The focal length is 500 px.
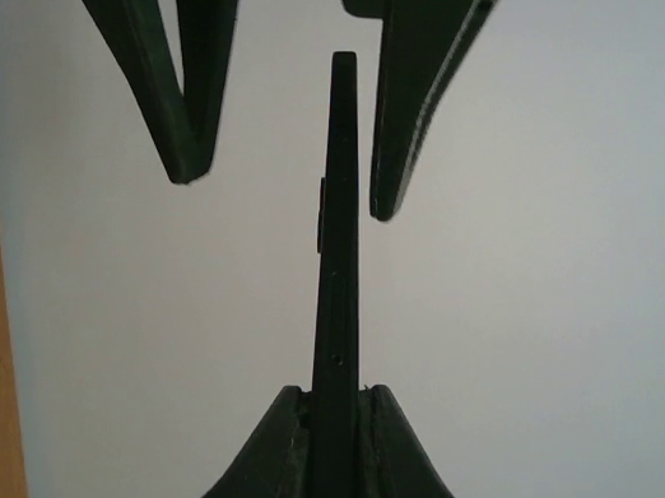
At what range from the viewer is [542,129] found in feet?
1.81

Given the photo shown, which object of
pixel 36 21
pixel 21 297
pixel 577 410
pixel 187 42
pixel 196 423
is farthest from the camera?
pixel 577 410

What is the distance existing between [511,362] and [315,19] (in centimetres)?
45.0

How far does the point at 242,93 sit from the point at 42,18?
0.679 ft

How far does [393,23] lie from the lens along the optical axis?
0.10 metres

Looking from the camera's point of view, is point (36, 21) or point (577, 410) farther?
point (577, 410)

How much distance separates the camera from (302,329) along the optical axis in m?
0.57

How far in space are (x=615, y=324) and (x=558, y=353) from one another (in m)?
0.08

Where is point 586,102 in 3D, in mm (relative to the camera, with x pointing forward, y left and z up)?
(551, -284, 164)

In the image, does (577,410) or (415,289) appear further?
(577,410)

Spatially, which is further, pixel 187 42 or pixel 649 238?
pixel 649 238

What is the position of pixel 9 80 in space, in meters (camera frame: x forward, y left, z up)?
(0.486, 0.323, 0.168)

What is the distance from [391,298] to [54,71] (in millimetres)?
426

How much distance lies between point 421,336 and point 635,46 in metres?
0.40

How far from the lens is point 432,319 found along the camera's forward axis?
1.901 feet

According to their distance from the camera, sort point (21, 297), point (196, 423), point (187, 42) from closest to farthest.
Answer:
point (187, 42), point (21, 297), point (196, 423)

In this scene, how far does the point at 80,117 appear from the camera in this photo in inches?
19.73

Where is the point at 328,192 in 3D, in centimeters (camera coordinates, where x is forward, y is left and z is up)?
(11.2, 0.1, 1.3)

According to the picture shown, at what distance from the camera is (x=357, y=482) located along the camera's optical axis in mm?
74

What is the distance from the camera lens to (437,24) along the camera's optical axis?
97 mm

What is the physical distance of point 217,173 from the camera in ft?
1.73

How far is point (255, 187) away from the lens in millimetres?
535

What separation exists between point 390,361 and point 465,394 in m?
0.10
